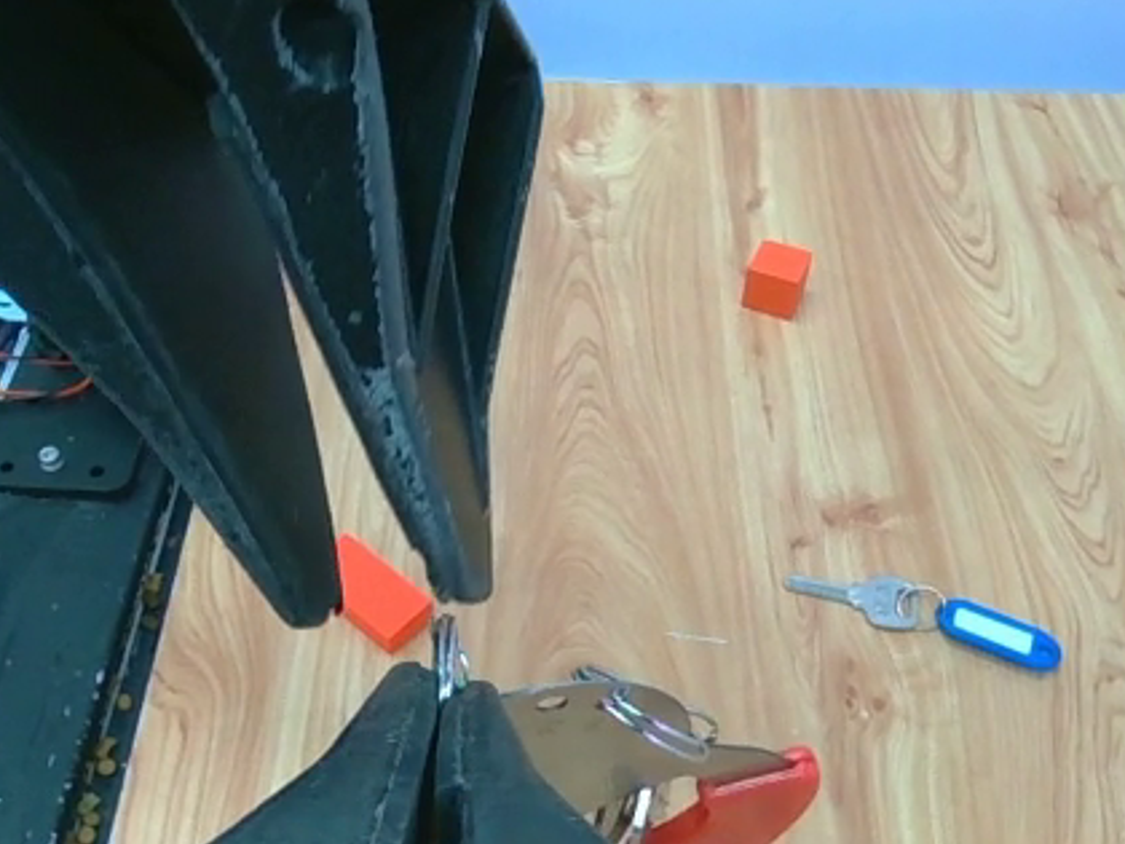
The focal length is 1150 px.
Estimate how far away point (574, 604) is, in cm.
46.6
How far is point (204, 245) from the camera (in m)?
0.148
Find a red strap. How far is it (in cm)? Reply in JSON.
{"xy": [737, 802], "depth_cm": 18.7}
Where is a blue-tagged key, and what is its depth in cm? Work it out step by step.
Location: (946, 620)
Edges: (803, 576), (1056, 649)
Span in pixels = √((1056 − 803)² + (649 − 576)²) = 263 px
Real span ≈ 9.9 cm
Depth = focal length × real span / span in pixels = 1150 × 9.9 / 263 = 43.3 cm
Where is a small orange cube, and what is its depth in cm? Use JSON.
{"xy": [778, 277], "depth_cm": 54.8}
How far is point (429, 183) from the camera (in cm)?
14.3
